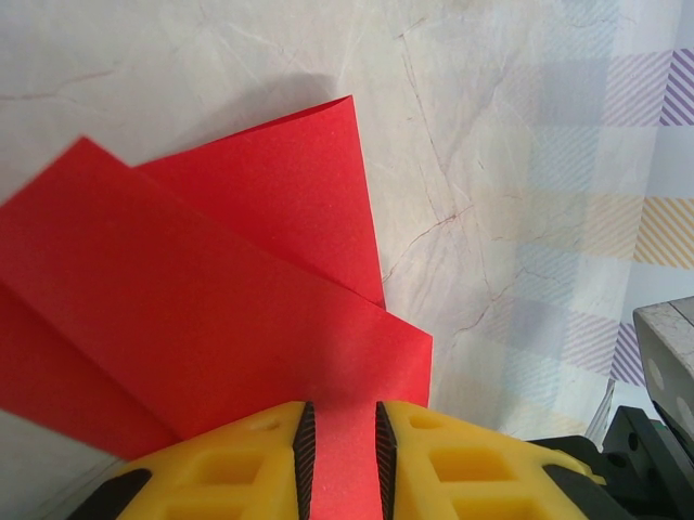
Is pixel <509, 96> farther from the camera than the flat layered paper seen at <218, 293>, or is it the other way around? pixel <509, 96>
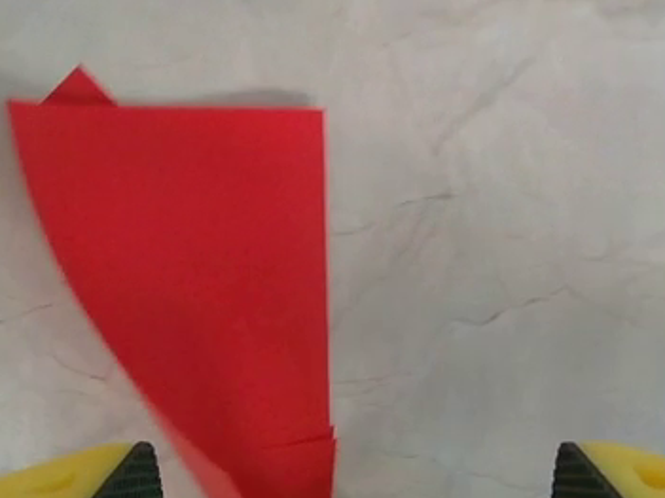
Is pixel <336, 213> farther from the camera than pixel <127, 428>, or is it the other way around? pixel <336, 213>
